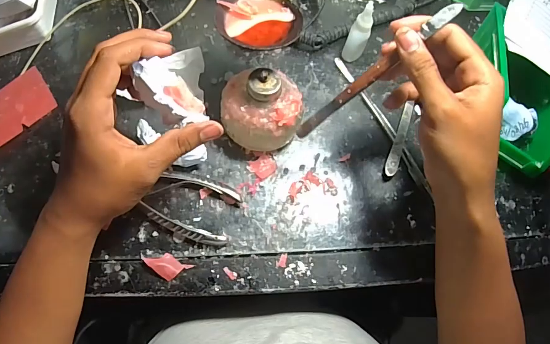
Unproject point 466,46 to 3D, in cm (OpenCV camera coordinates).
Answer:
(14.4, -9.5, 24.2)

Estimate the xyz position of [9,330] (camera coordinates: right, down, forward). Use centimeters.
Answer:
(-21.9, 12.9, 23.9)

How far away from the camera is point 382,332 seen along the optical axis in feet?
1.904

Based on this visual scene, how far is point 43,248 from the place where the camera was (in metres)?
0.249

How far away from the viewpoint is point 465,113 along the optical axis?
0.231 meters

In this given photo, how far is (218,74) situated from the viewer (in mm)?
396

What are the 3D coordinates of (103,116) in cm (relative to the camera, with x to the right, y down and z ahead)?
(-11.2, -4.0, 23.4)

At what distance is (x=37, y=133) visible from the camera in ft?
1.175

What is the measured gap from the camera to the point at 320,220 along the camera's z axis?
353 mm

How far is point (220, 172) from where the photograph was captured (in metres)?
0.360

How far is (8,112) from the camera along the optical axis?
0.359 m

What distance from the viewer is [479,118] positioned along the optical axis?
0.758 feet
